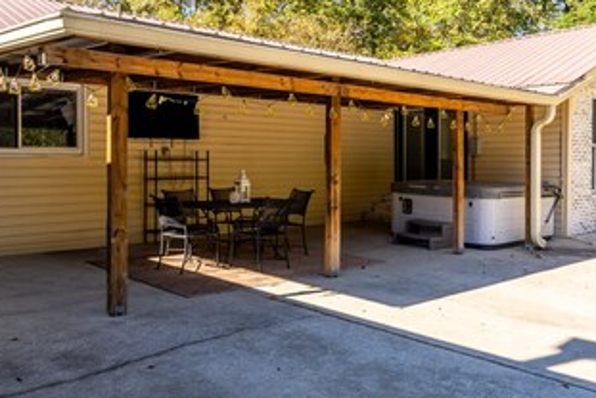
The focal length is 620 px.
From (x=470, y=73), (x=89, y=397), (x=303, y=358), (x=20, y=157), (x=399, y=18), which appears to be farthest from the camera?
(x=399, y=18)

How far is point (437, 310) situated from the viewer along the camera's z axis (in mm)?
5883

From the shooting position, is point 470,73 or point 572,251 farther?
point 470,73

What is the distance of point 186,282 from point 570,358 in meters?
3.93

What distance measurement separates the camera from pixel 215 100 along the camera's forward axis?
33.4ft

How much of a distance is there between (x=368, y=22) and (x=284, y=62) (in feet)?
51.3

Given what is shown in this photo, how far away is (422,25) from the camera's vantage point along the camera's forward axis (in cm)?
2014

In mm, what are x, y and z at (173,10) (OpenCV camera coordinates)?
(-3770, -5743, 18339)

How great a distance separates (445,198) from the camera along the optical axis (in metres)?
9.60

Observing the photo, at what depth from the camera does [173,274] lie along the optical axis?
7.32 meters

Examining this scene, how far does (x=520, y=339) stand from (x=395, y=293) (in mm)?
1678

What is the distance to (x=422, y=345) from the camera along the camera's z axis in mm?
4888

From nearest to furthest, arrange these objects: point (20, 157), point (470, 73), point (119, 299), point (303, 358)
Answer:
point (303, 358)
point (119, 299)
point (20, 157)
point (470, 73)

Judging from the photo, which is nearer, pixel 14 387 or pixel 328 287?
pixel 14 387

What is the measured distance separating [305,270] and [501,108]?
4072mm

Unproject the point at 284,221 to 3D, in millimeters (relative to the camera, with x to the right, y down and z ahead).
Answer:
(-168, 262, 8108)

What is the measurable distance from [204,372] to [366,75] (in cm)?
357

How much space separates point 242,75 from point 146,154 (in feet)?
12.5

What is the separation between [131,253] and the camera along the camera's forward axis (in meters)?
8.66

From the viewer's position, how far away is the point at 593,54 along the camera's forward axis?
1045cm

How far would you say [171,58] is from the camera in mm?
5737

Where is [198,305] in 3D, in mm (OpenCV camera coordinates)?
(-928, 973, 5968)

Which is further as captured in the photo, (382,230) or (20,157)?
(382,230)
